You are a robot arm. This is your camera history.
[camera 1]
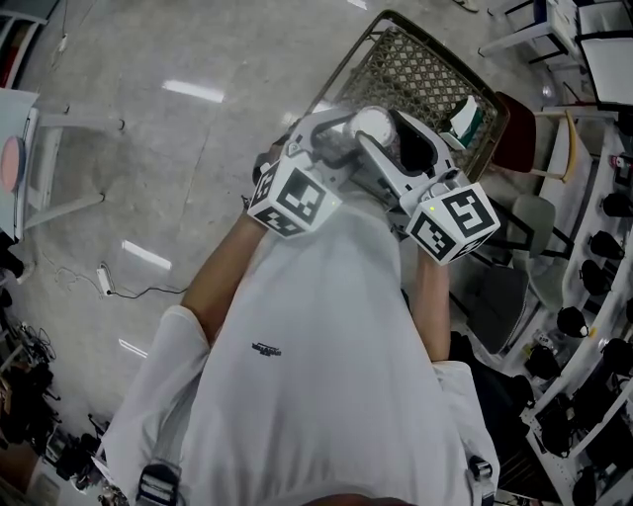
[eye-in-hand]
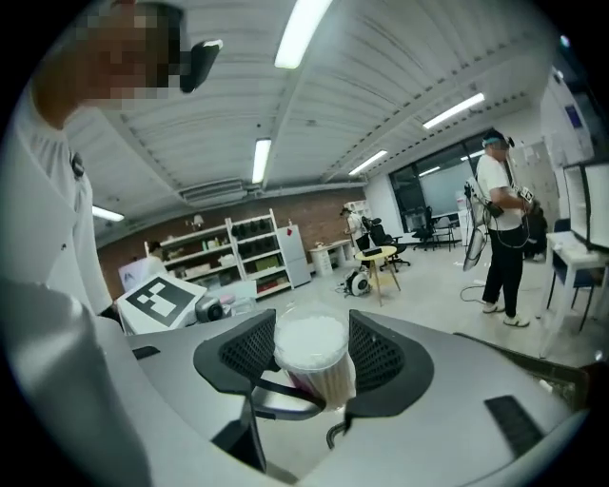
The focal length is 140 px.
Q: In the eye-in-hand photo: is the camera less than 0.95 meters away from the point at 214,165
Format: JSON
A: {"value": false}
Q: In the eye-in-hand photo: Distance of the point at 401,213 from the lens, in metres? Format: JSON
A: {"value_m": 4.51}
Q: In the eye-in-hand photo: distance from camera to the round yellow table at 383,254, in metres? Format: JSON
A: {"value_m": 1.76}
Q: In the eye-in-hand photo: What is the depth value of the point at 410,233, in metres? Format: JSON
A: {"value_m": 4.16}
